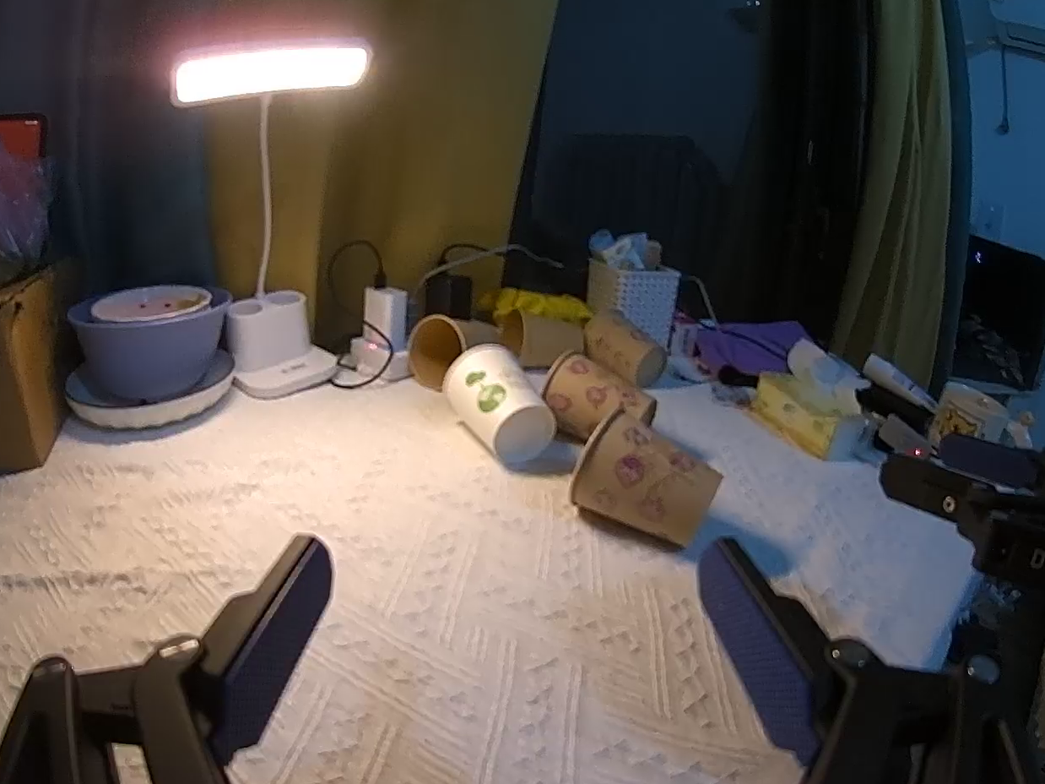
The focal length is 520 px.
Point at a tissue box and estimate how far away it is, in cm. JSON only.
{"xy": [820, 434], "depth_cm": 43.6}
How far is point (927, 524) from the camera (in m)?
0.34
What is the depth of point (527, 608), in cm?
25.7
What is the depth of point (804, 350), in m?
0.49
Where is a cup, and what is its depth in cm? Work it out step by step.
Position in the image: (633, 476)
Edge pixels: (582, 450), (709, 506)
Size in the image = √((709 − 582)² + (506 − 450)²) = 139 px
Actual size ≈ 8.5 cm
Depth = focal length × actual size ÷ size in the image = 520 × 8.5 ÷ 139 = 31.8 cm
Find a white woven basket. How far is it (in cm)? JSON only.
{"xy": [647, 296], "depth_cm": 64.2}
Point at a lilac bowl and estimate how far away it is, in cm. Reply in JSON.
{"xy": [141, 362], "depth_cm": 34.4}
